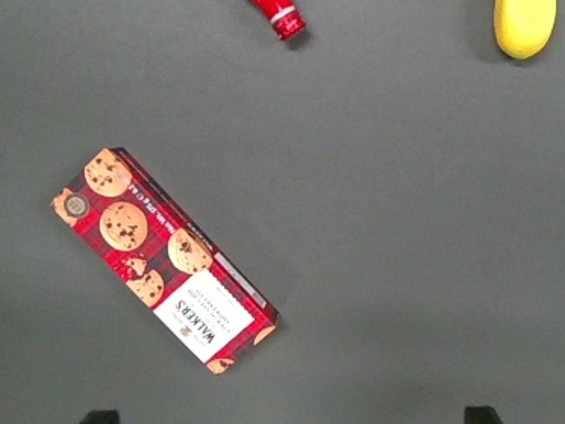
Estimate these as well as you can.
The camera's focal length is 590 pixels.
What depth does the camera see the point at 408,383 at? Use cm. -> 60.6 centimetres
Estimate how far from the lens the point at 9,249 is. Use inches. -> 23.8 inches
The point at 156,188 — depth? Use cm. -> 57.1 centimetres
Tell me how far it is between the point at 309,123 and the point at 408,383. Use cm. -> 28.9 centimetres
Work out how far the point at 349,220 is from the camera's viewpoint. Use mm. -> 577 millimetres
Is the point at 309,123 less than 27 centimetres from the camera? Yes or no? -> No
